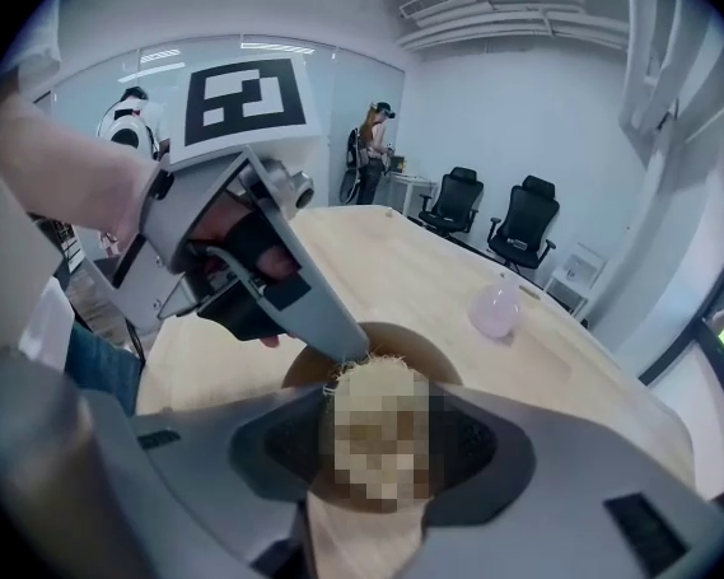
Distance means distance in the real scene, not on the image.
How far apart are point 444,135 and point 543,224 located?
5.492 feet

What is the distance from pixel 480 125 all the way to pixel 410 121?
1.134m

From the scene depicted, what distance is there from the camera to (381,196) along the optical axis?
2662mm

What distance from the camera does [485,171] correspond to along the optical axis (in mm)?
1749

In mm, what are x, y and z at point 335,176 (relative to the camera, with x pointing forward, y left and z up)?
(2415, 383, 1554)

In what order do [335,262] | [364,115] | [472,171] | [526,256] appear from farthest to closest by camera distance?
1. [364,115]
2. [472,171]
3. [526,256]
4. [335,262]

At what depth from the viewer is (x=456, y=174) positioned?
197.4cm

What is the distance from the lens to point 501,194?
1684 mm

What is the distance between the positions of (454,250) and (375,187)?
85.75 inches

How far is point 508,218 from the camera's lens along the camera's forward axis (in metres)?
1.590

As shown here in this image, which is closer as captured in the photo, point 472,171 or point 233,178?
point 233,178

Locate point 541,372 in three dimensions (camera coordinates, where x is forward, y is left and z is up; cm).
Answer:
(20.0, -26.0, -12.2)

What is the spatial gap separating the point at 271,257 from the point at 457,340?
0.843ft

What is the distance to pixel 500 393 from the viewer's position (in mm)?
181

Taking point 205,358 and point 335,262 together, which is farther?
point 335,262

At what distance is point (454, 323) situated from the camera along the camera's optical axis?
0.903ft

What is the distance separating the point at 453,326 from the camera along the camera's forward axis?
0.271m
